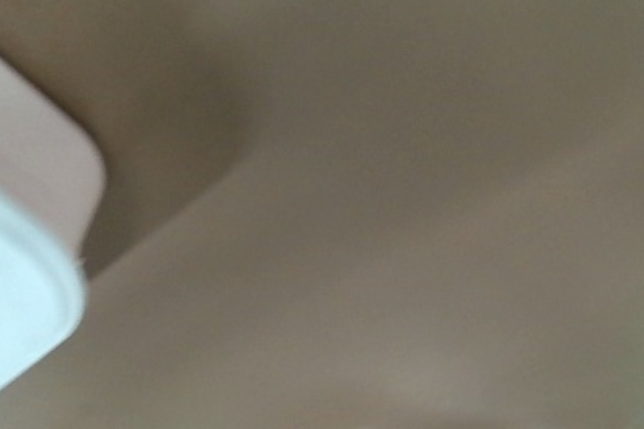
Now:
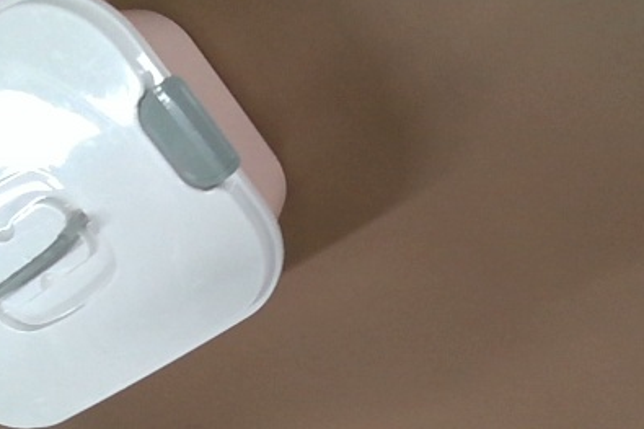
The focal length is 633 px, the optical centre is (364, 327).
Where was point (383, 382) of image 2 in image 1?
[272, 344]
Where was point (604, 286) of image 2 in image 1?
[488, 225]
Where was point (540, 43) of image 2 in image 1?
out of view
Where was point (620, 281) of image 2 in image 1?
[505, 218]
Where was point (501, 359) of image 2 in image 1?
[391, 309]
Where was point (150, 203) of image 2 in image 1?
out of view
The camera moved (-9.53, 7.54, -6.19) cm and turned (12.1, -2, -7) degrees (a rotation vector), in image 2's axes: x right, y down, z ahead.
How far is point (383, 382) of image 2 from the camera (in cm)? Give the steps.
Same point in image 1: (272, 344)
Lens distortion: small
With the camera's turn undone = (272, 344) rotated by (-12.1, 2, 7) degrees = (283, 469)
Disparity in x = 283 - 383 = -100 px
Pixels from centre = 283 - 364 = -81 px
Depth = (focal length * move right - pixels from centre * move ahead) / disparity = (633 * (-9.53) - (-81) * (-6.19)) / (-100) = (-6032.49 - 501.39) / (-100) = -6533.88 / (-100) = 65.3 cm
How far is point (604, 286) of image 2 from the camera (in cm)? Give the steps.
Same point in image 1: (488, 225)
Lens distortion: small
With the camera's turn undone = (488, 225) rotated by (-12.1, 2, 7) degrees = (513, 376)
Disparity in x = 513 - 604 = -91 px
Pixels from centre = 513 - 364 = 149 px
Depth = (focal length * move right - pixels from centre * move ahead) / disparity = (633 * (-9.53) - 149 * (-6.19)) / (-91) = (-6032.49 - (-922.31)) / (-91) = -5110.18 / (-91) = 56.2 cm
